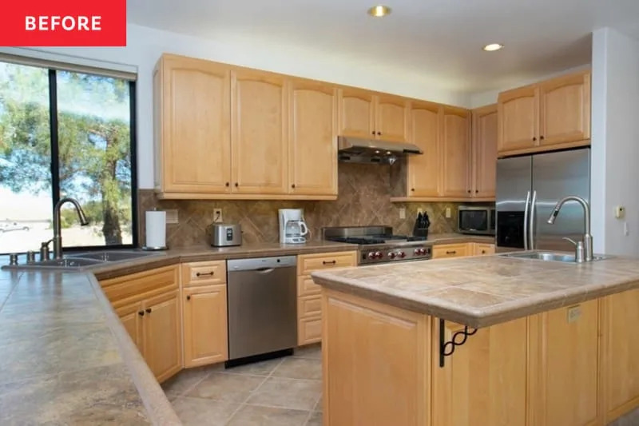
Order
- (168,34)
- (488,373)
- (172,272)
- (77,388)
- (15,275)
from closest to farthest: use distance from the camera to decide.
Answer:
(77,388) → (488,373) → (15,275) → (172,272) → (168,34)

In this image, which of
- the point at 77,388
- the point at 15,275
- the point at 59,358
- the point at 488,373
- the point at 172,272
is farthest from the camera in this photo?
the point at 172,272

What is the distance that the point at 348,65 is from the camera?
412 cm

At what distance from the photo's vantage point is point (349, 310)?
1.79 meters

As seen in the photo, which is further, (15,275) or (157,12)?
(157,12)

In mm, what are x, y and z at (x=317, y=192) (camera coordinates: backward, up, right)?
(-3635, 183, -18)

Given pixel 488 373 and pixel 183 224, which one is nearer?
pixel 488 373

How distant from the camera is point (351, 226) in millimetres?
4195

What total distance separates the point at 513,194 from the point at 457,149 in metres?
0.95

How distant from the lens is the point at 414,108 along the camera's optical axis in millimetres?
4230

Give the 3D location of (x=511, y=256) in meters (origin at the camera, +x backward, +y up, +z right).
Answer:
(-2.49, -0.26, 1.16)

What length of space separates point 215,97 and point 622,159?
3.32 m

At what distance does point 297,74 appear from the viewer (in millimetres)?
3883

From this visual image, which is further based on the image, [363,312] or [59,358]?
[363,312]

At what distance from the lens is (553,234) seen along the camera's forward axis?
3.49 m

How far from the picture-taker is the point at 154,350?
8.45 feet

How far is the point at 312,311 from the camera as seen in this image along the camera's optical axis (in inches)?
132

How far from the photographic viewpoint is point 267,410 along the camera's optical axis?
8.03 feet

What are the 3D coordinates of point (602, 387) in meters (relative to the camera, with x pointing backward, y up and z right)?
(-2.04, -0.86, 1.39)

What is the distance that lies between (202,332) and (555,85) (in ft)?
11.6

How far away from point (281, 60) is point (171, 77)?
1.15m

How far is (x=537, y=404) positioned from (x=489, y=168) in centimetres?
319

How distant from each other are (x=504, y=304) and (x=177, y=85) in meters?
2.67
